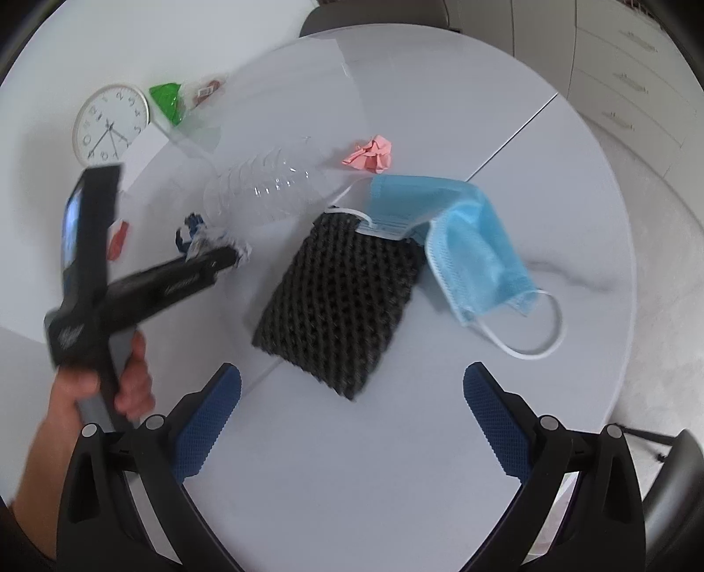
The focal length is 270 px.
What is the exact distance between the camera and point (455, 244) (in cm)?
15.9

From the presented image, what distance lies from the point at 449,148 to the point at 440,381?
8.44 inches

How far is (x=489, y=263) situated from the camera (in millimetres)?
157

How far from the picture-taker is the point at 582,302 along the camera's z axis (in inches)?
5.91

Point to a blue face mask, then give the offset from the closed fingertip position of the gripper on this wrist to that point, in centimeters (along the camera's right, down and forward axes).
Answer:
(466, 232), offset (7.1, -7.3, 3.0)

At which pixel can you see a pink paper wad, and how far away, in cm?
(372, 154), 22.6 cm

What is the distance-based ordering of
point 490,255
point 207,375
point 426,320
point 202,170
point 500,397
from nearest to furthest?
point 500,397 < point 490,255 < point 426,320 < point 207,375 < point 202,170

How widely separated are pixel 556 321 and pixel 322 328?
0.172 m

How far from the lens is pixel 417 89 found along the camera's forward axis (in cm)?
28.0

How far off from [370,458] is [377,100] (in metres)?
0.388

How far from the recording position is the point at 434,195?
0.174m

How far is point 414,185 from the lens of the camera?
7.35 inches

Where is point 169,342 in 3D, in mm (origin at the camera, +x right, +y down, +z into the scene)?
(-213, 61, 261)

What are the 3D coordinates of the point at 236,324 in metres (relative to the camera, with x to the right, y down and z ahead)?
(-0.107, 0.032, 0.237)

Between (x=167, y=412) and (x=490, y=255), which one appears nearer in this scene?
(x=490, y=255)

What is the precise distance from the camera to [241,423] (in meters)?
0.202

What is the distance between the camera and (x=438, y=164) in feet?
0.748

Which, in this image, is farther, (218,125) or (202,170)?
(218,125)

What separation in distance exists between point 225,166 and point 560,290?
43.0cm
